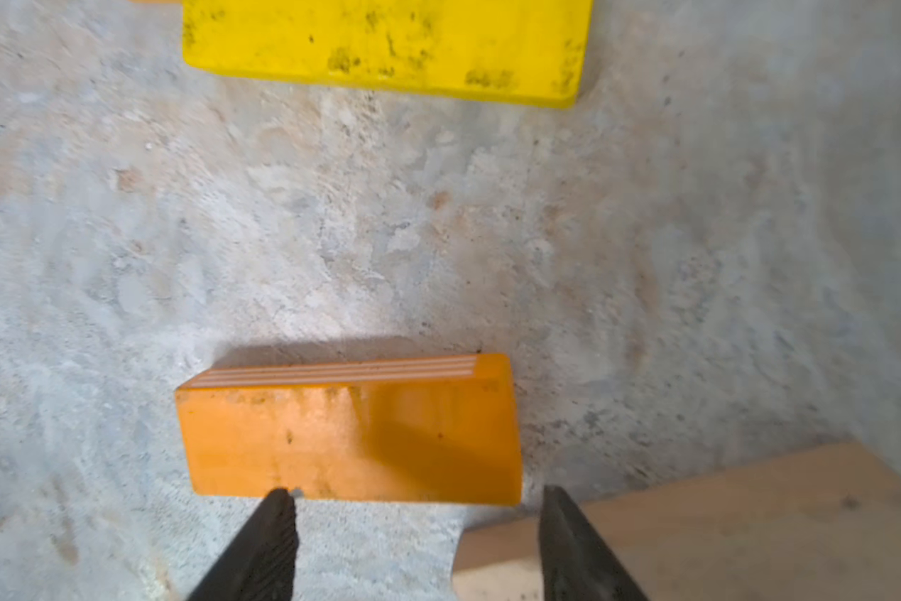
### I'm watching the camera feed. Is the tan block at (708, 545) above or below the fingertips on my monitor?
below

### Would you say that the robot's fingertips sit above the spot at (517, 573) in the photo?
yes

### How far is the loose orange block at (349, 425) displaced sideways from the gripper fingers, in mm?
15 millimeters left

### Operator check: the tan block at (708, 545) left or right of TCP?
right

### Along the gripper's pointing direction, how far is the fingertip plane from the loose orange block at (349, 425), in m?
around 0.020 meters

